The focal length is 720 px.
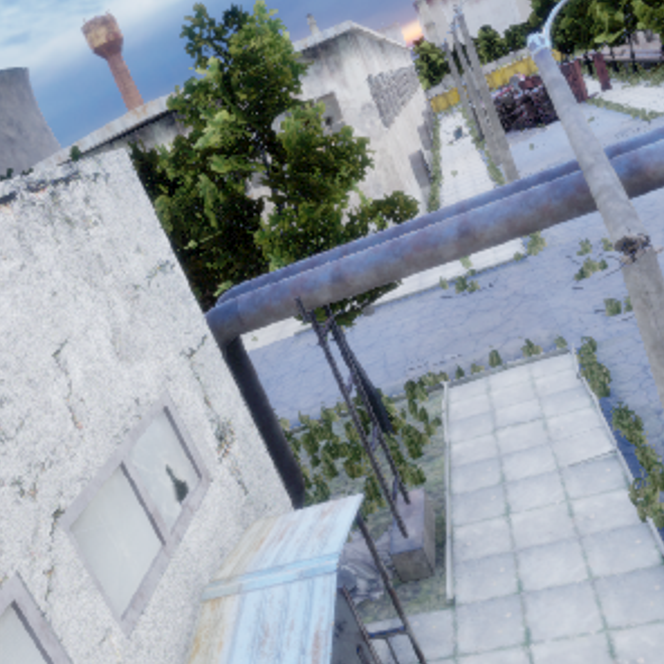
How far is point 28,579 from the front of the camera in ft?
17.8

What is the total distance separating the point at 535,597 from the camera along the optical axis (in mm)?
10572

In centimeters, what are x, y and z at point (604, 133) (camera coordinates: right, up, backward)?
(1535, 1128, -4205)

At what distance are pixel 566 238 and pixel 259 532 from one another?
20.4 metres

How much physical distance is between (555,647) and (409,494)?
4.06 meters

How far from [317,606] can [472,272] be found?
2070 cm

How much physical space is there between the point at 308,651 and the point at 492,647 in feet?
14.7

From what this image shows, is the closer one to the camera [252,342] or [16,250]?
[16,250]

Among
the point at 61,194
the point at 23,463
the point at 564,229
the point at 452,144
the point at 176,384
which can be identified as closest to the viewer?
the point at 23,463

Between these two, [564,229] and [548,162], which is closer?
[564,229]

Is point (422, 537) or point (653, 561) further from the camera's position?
point (422, 537)

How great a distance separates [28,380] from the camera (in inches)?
242

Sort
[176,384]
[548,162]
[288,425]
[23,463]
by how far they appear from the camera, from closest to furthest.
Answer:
[23,463] → [176,384] → [288,425] → [548,162]

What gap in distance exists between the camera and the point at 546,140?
158 ft

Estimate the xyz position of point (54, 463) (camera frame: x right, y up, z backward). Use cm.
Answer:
(-244, -115, -614)

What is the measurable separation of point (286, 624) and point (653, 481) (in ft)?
23.9

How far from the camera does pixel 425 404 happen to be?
17.9 metres

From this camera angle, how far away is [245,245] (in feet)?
49.4

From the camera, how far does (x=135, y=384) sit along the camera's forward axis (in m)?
7.81

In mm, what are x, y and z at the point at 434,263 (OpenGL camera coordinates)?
(1395, 954, -10152)

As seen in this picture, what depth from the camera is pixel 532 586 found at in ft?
35.4

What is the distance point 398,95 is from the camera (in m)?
47.4

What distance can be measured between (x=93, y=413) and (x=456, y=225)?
5527 millimetres
